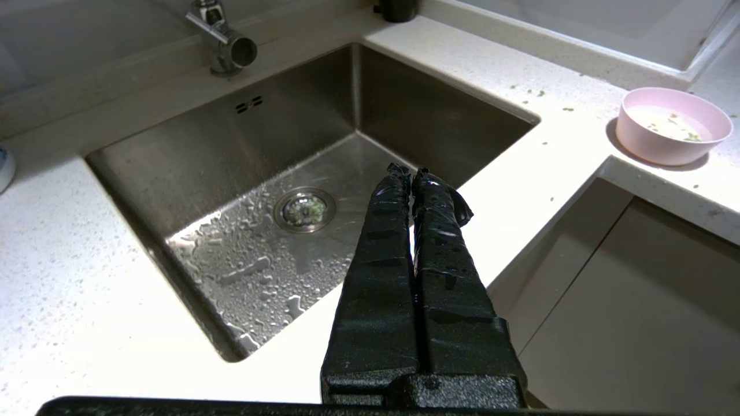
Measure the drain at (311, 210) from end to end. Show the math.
Real size ~ 11.6 cm
Edge pixels: (274, 210), (335, 210)
Apparent size = 335 - 274 = 61 px
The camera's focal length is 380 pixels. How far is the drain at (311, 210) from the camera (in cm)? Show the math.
Distance from the camera = focal length * real size / apparent size = 380 * 11.6 / 61 = 72.3 cm
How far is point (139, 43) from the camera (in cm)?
57.7
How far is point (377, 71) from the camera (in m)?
0.742
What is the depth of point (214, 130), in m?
0.629
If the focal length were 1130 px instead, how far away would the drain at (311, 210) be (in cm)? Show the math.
Distance from the camera = focal length * real size / apparent size = 1130 * 11.6 / 61 = 214.9 cm
